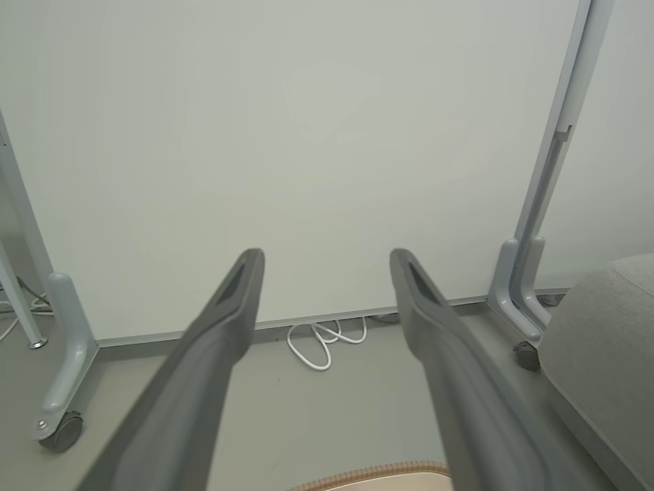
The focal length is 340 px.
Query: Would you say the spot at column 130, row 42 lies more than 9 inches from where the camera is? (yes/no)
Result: yes
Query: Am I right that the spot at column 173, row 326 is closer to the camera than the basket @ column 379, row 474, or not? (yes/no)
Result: no
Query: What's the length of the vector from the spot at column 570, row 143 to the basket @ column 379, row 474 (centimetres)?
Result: 74.4 centimetres
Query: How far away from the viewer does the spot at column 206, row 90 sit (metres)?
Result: 0.522 metres
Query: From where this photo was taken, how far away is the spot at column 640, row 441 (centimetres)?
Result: 41.6 centimetres
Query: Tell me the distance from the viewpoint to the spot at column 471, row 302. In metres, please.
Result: 0.865 metres
